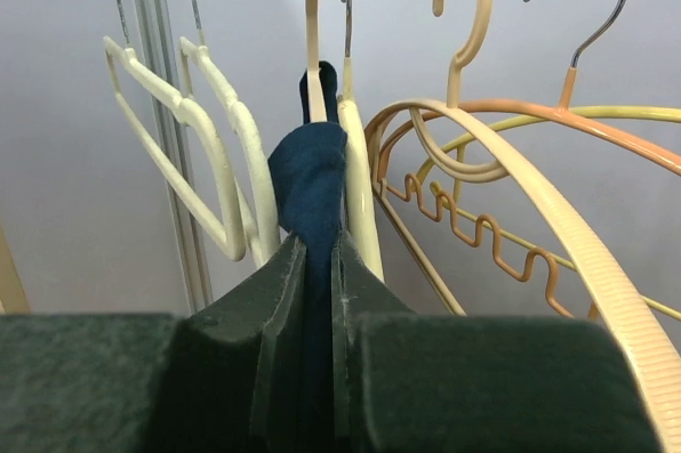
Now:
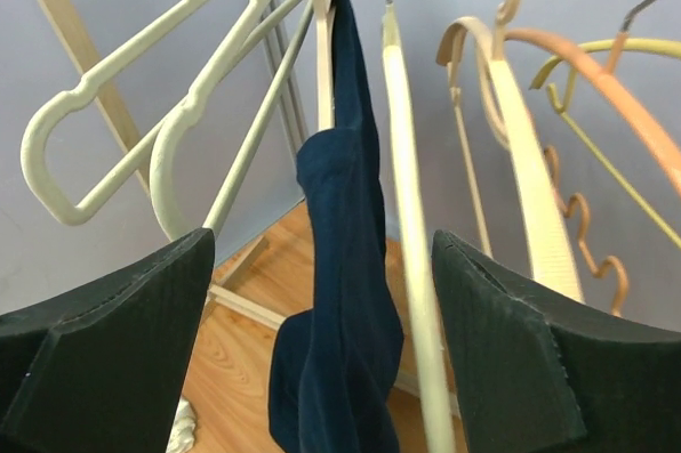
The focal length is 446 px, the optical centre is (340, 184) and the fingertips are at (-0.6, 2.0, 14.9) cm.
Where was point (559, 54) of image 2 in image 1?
[510, 110]
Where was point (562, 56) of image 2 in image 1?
[513, 110]
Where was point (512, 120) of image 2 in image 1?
[497, 147]
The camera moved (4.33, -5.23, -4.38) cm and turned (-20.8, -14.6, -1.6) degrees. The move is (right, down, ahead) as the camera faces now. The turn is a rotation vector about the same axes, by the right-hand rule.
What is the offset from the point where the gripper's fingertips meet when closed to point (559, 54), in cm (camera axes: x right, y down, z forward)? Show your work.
Same point in image 1: (510, 110)
Lens distortion: small
Corrected for the turn = (510, 110) rotated by (20.8, 14.6, 1.6) degrees = (706, -98)
Disparity in y = -98 - 54 = -152 px
Pixels from centre = -98 - 184 = -282 px
Depth = (focal length * move down - pixels from centre * move ahead) / disparity = (446 * (-5.23) - (-282) * (-4.38)) / (-152) = (-2332.58 - 1235.16) / (-152) = -3567.74 / (-152) = 23.5 cm
Right of the camera ≈ 11.7 cm
Down from the camera ≈ -6.9 cm
Offset = (right, down, depth) - fingertips = (11.7, -6.9, 23.5) - (-0.6, 2.0, 14.9) = (12.3, -8.9, 8.6) cm
Is that point where the fingertips would close? no
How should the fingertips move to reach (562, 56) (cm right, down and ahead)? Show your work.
Same point in image 1: (513, 110)
Lens distortion: small
Corrected for the turn = (513, 110) rotated by (20.8, 14.6, 1.6) degrees = (711, -98)
Disparity in y = -98 - 56 = -154 px
Pixels from centre = -98 - 184 = -282 px
Depth = (focal length * move down - pixels from centre * move ahead) / disparity = (446 * (-5.23) - (-282) * (-4.38)) / (-154) = (-2332.58 - 1235.16) / (-154) = -3567.74 / (-154) = 23.2 cm
Right of the camera ≈ 11.7 cm
Down from the camera ≈ -6.7 cm
Offset = (right, down, depth) - fingertips = (11.7, -6.7, 23.2) - (-0.6, 2.0, 14.9) = (12.3, -8.7, 8.3) cm
Is that point where the fingertips would close? no
